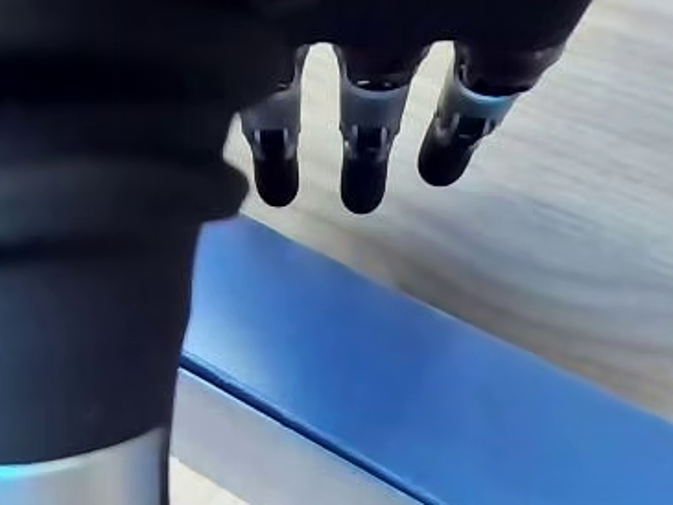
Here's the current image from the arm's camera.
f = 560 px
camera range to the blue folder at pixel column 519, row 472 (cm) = 12.1
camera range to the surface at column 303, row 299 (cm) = 14.2
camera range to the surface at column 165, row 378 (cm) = 5.9
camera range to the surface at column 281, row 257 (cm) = 15.2
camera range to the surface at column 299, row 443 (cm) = 12.3
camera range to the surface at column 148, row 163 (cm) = 5.1
